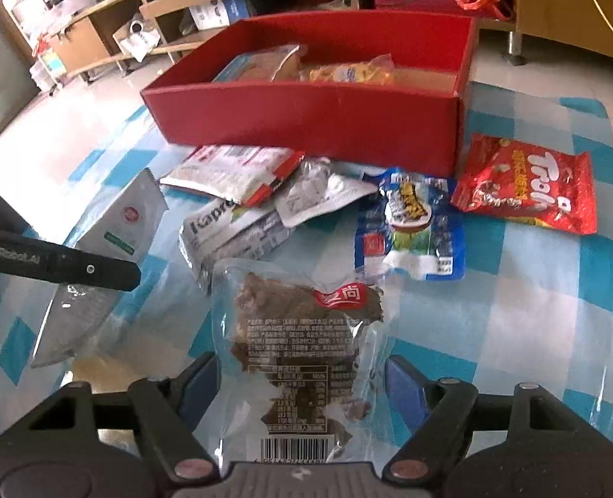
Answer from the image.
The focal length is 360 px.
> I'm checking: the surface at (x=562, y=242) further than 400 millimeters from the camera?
No
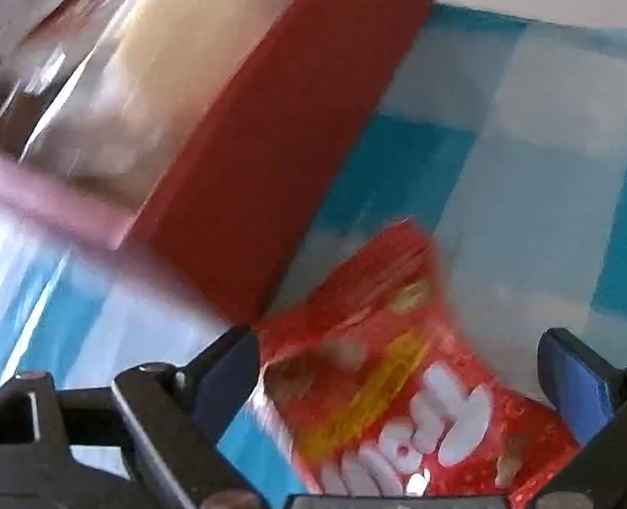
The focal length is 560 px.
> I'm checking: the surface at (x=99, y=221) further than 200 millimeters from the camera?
No
